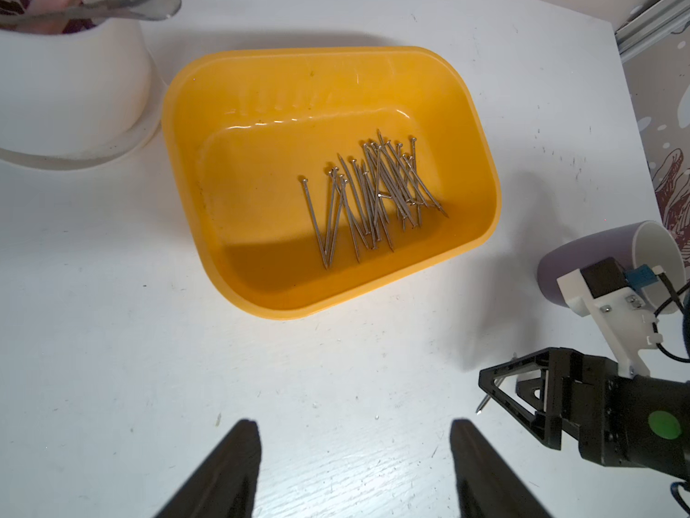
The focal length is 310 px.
Prompt: How far does pixel (429, 242) lie from the point of view of this shot?
Options: 20 centimeters | 30 centimeters
Response: 30 centimeters

Prompt: Distance of pixel (623, 225) relative to pixel (81, 373)?
Options: 37 centimeters | 64 centimeters
Response: 64 centimeters

Prompt: Report the point-to-point distance between pixel (155, 299) and pixel (124, 397).
Options: 13 centimeters | 6 centimeters
Response: 6 centimeters

Prompt: I want to know how far pixel (155, 299) is from the camera.
Options: 47 centimeters | 67 centimeters | 22 centimeters | 32 centimeters
Response: 22 centimeters

Prompt: How far apart, point to point, are pixel (429, 242) and pixel (148, 81)?
Options: 7 centimeters | 13 centimeters | 25 centimeters | 4 centimeters
Response: 25 centimeters

Prompt: Pixel (623, 225) farther than pixel (124, 397) by?
Options: 23 centimeters | 44 centimeters | 85 centimeters
Response: 23 centimeters

Prompt: What's the range from the camera to pixel (148, 81)?
Options: 20 centimeters | 11 centimeters
Response: 20 centimeters

Prompt: Where along the depth axis is pixel (101, 412), counting from the camera?
Options: 13 centimeters | 20 centimeters
Response: 20 centimeters

